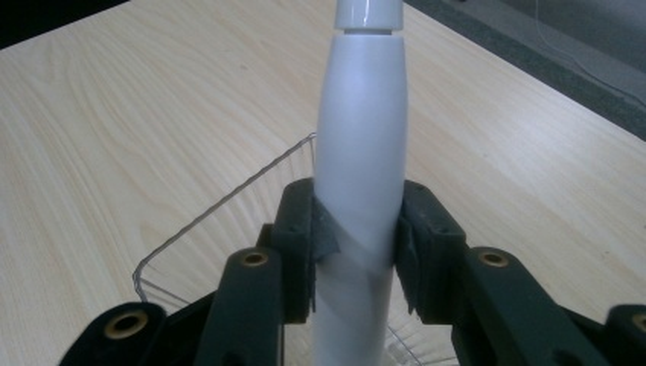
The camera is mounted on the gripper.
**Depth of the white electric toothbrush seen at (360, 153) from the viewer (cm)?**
8.1

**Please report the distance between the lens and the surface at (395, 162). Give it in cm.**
8.4

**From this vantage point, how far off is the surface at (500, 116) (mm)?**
297

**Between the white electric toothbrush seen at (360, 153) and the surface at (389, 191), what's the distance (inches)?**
0.5

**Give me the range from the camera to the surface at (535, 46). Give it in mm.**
1386

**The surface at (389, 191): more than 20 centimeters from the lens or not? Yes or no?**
No

